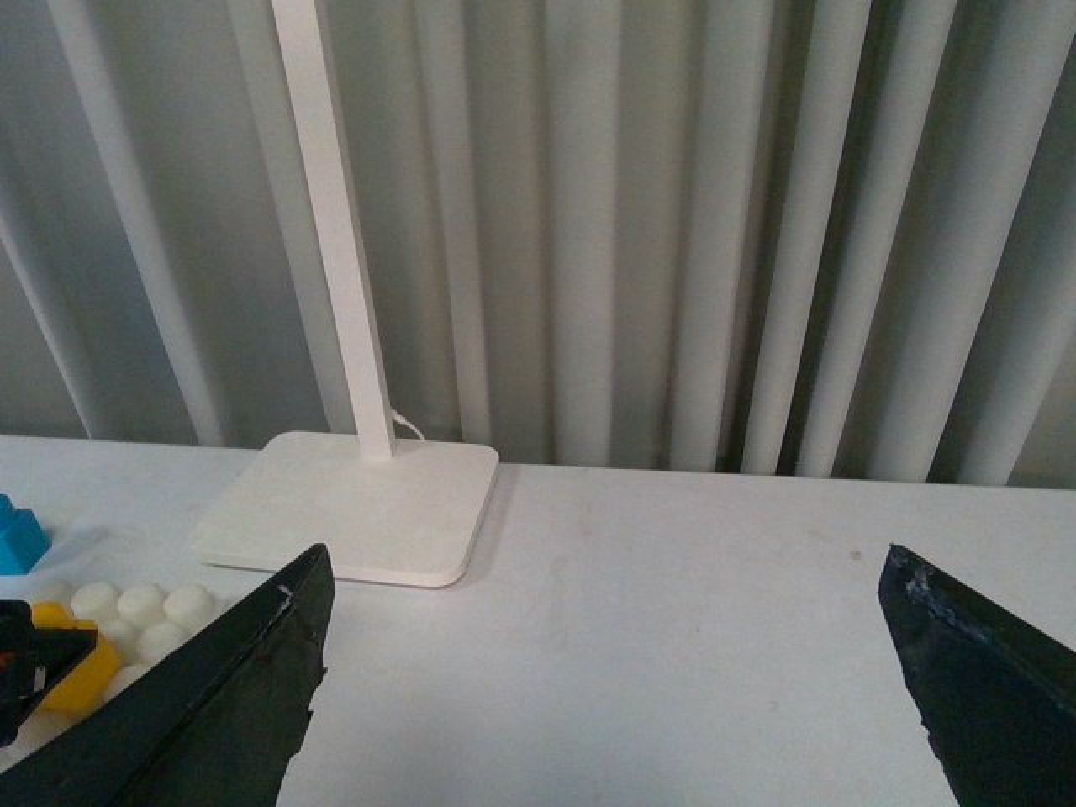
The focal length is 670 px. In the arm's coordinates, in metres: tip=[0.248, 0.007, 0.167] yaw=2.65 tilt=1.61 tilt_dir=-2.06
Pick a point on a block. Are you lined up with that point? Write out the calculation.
Block: pixel (105, 676)
Going straight down, the gripper lands: below the picture
Gap right in the picture ≈ -0.249 m
Gap up in the picture ≈ 0.170 m
Picture right, in the arm's axes = (cos(yaw), sin(yaw)) = (cos(2.65), sin(2.65)) = (-0.882, 0.472)
Picture up, in the arm's axes = (-sin(yaw), cos(yaw)) = (-0.472, -0.882)
Move = gap right * picture right + gap up * picture up = -0.249 * (-0.882, 0.472) + 0.170 * (-0.472, -0.882) = (0.139, -0.267) m
Target = tip + move = (0.248, 0.007) + (0.139, -0.267) = (0.387, -0.260) m
Distance to move = sqrt(0.139^2 + (-0.267)^2) = 0.301 m
Lined up (within 0.02 m)? 0.301 >= 0.02, so no
